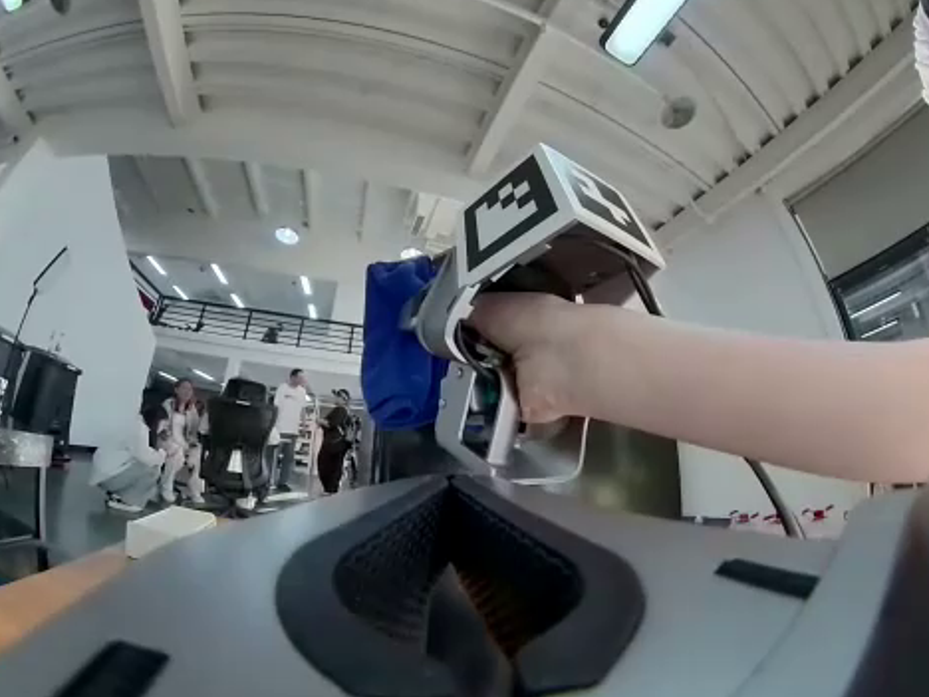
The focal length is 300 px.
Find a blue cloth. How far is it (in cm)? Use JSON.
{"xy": [403, 376], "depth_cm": 22.8}
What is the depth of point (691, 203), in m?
2.063
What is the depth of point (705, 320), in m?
2.034
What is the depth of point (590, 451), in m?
0.303
